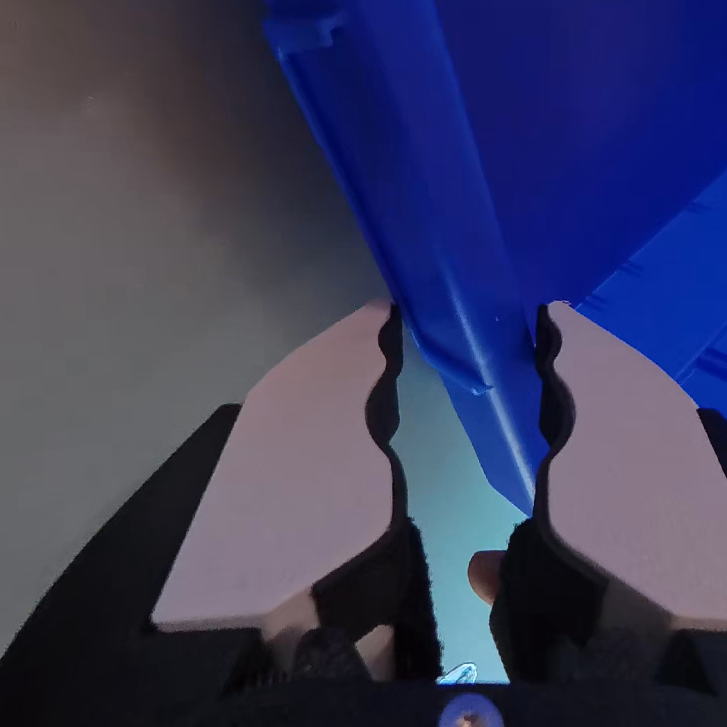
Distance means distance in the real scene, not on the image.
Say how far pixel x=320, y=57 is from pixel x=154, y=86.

Approx. 0.043 m

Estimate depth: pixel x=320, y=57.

Approx. 0.087 m

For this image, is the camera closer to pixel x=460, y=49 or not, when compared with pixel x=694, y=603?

No

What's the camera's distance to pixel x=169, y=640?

Approx. 0.067 m

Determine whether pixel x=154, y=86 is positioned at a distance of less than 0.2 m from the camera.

Yes

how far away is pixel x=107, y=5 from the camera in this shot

Approx. 0.106 m

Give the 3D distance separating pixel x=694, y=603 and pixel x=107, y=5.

Approx. 0.130 m

